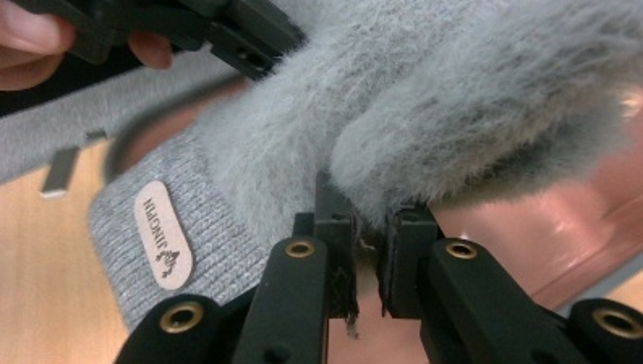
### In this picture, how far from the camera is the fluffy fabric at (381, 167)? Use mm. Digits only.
81

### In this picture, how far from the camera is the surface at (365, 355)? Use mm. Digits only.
197

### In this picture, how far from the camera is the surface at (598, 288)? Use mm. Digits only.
189

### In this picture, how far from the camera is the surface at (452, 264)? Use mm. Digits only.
66

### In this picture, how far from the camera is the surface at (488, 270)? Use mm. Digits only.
65

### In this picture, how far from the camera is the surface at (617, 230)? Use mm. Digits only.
212

